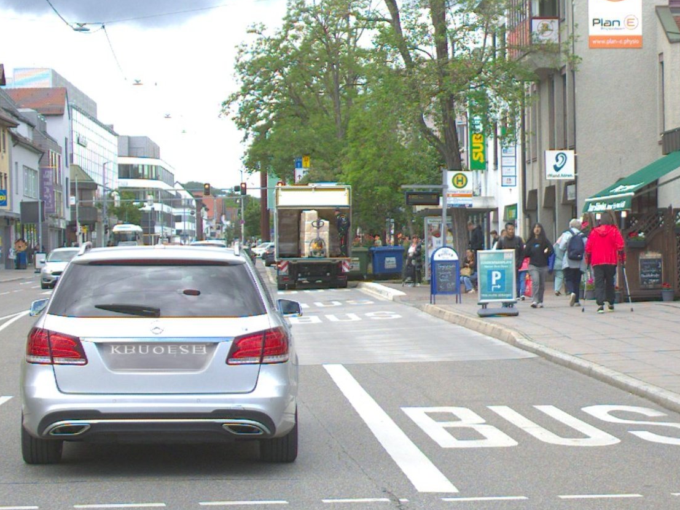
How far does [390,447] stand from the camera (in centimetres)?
1545

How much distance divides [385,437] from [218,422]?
3572 mm

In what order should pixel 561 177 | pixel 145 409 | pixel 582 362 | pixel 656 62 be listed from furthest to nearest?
pixel 561 177 → pixel 656 62 → pixel 582 362 → pixel 145 409

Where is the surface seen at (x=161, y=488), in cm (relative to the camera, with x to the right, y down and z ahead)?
(-108, 140, 1274)

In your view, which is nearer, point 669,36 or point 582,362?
point 582,362

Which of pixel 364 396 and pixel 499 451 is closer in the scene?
pixel 499 451

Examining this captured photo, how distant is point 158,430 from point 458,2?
47167 mm

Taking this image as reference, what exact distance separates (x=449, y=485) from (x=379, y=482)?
0.53m

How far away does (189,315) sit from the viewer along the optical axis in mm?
13120

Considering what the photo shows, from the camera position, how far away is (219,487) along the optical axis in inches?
503

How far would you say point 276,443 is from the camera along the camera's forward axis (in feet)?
43.5

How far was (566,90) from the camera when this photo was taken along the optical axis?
6524cm

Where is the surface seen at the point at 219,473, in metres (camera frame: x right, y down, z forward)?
(-0.76, 1.38, 13.38)

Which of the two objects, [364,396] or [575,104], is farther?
[575,104]

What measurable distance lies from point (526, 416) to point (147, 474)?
5.58m

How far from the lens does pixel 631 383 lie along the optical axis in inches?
864

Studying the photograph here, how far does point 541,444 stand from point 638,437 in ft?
2.93

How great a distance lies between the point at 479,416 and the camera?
18.1 meters

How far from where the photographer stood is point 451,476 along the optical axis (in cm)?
1355

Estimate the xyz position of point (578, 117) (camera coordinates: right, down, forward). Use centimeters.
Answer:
(710, -409, 6252)

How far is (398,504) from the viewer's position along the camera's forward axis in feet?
39.3

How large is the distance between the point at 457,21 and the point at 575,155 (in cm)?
504

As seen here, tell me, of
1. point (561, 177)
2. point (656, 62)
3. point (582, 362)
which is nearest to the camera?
point (582, 362)
